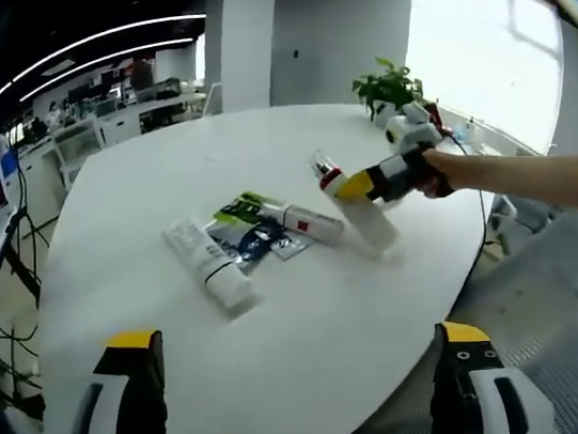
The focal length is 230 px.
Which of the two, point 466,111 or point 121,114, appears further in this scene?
point 121,114

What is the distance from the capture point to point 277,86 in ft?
11.05

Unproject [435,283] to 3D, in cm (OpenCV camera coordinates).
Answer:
(20.0, 9.0, 25.3)

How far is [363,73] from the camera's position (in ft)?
7.47

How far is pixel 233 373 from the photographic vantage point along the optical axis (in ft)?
0.55

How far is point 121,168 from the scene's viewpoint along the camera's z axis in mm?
543

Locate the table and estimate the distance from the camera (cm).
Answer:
[165, 160], 56.1 cm

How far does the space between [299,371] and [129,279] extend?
24.3cm

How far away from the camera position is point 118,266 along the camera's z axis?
0.26 m

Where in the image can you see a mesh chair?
(549, 320)

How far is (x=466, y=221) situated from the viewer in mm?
373

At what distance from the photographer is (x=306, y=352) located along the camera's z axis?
19.0cm

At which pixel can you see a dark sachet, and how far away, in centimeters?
(259, 241), 30.3 centimeters

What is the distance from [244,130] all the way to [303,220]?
0.60 metres

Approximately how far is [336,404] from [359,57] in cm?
309.2

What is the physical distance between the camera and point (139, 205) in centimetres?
38.1

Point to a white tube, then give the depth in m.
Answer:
[207, 266], 0.237 m

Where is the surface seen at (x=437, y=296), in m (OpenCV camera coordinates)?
(0.193, 0.103, 0.235)

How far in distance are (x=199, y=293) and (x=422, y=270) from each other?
0.969 feet

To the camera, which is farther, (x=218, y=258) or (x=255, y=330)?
(x=218, y=258)

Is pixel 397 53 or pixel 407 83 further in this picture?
pixel 397 53

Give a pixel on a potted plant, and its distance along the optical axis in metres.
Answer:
[389,84], 0.845 metres
